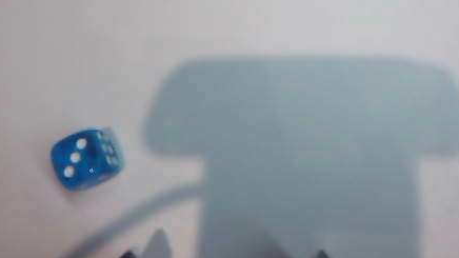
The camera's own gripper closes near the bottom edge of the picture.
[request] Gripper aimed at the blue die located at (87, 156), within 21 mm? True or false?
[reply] false
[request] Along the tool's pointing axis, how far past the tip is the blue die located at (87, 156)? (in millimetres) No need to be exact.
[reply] 25 mm
